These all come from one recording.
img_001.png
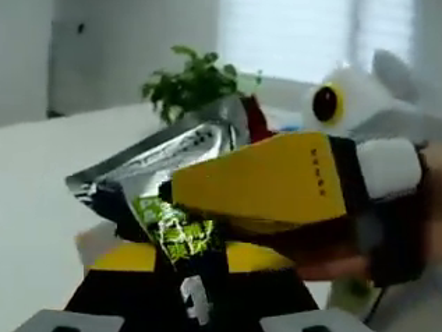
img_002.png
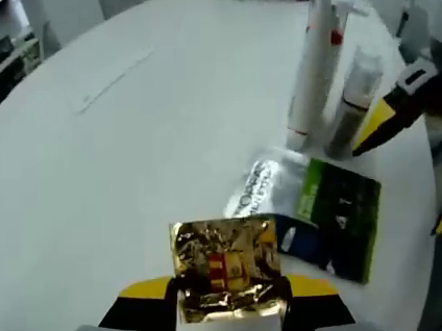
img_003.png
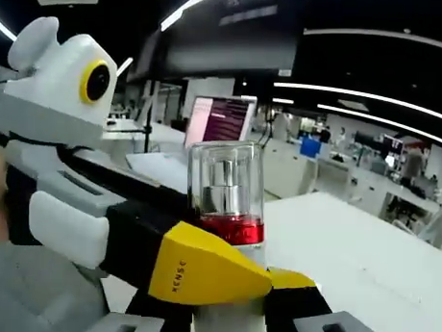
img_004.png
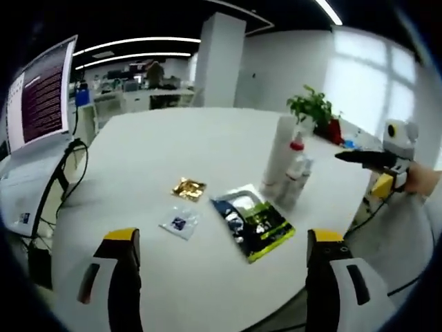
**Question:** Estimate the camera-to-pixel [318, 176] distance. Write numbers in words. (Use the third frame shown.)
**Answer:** One hundred ninety-eight centimetres

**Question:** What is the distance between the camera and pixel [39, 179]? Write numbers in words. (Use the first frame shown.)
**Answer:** Sixty-five centimetres

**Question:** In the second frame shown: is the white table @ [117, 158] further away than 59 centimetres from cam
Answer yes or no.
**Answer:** No

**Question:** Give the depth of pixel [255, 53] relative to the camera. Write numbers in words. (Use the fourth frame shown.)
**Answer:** Two hundred eighty-four centimetres

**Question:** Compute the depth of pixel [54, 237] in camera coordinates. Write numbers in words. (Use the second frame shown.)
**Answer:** Twenty-one centimetres

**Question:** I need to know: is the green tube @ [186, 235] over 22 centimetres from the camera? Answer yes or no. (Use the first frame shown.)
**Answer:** No

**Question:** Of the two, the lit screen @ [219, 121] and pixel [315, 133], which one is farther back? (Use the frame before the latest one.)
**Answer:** Pixel [315, 133]

